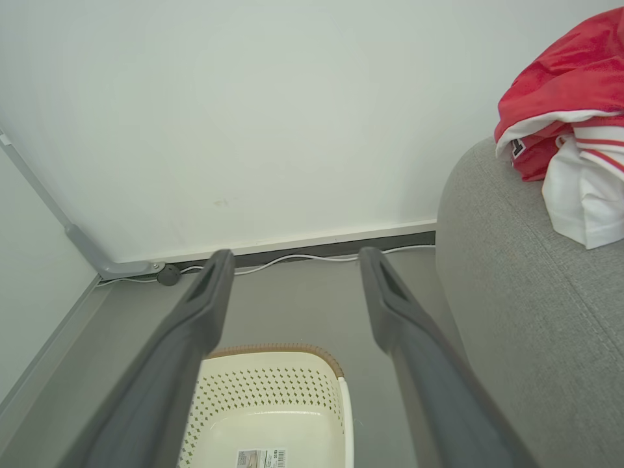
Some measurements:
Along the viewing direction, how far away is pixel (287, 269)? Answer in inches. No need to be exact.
about 30 inches

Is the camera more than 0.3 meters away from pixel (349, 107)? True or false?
true

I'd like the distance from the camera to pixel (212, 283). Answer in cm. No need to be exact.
about 10 centimeters

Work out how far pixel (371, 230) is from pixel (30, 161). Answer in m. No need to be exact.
about 0.77 meters

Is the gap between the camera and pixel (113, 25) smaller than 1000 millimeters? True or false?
true

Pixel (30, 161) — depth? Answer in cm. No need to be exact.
about 64 centimeters

